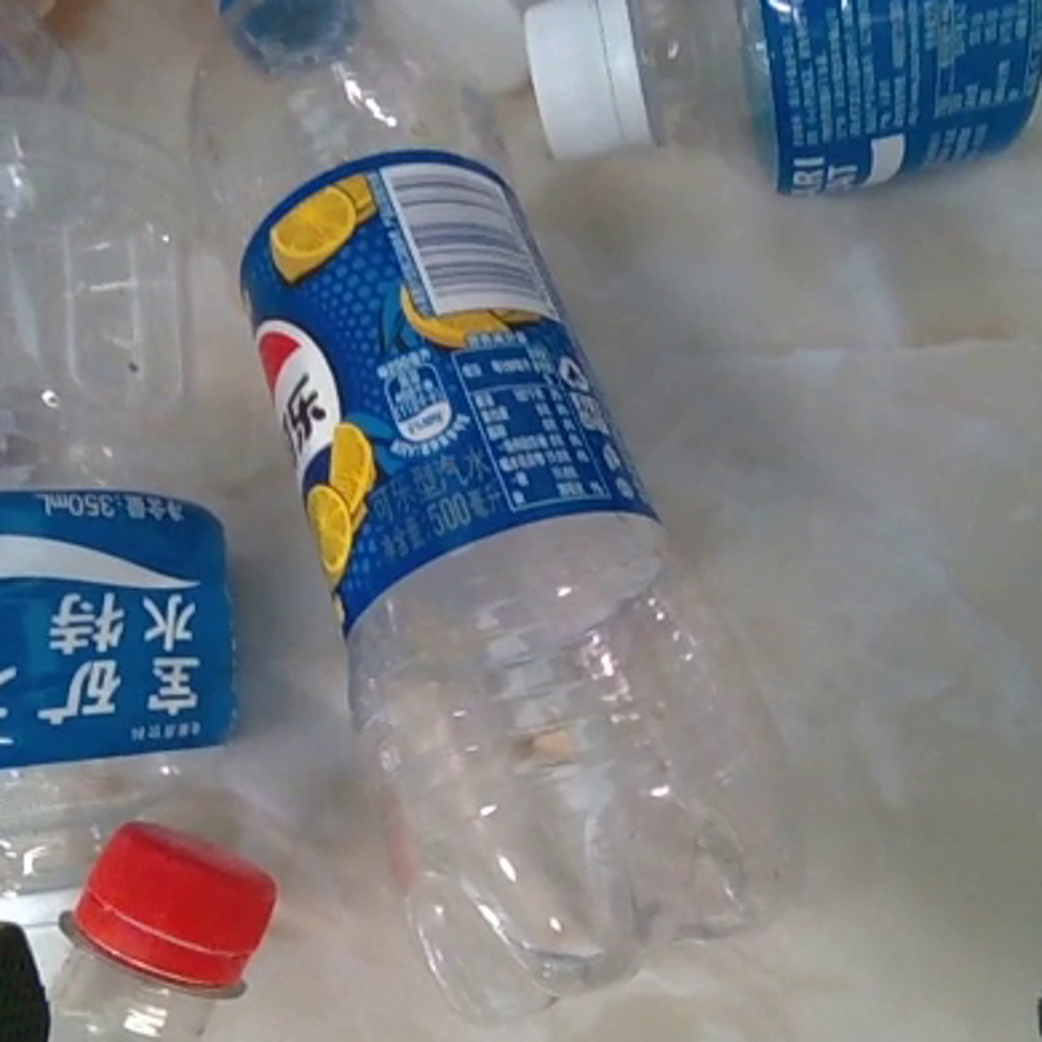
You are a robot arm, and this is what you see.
Trimming a strip off just one side edge, which side, left or right, would you crop to cut out the glossy red cap at (172, 896) but keep the blue-labelled bottle at (463, 436)?
[A] right
[B] left
-> [B] left
If the gripper ignored the item closer to the image's top edge, which of the glossy red cap at (172, 896) or the blue-labelled bottle at (463, 436) would it pick?
[A] the blue-labelled bottle
[B] the glossy red cap
-> [B] the glossy red cap
If you read the photo like a line of English text, does the glossy red cap at (172, 896) come before or after the middle?
[A] before
[B] after
-> [A] before
